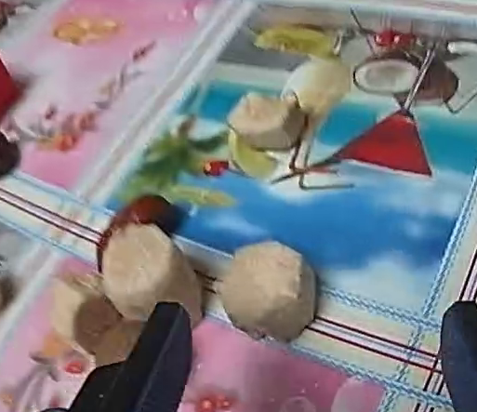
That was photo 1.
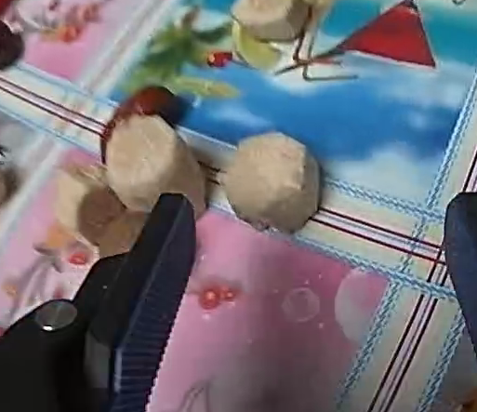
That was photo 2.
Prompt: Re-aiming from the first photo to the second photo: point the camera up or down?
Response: down

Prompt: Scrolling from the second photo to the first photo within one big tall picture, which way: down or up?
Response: up

